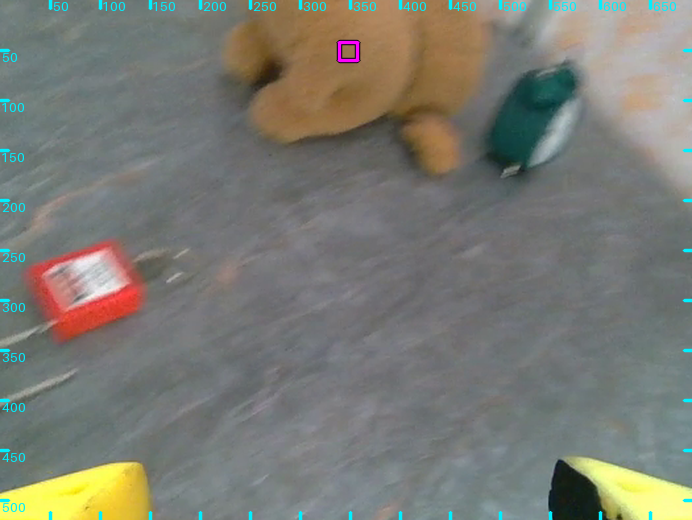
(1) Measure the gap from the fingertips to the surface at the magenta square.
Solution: From the end effector fingertips to the surface at the magenta square it is 339 millimetres.
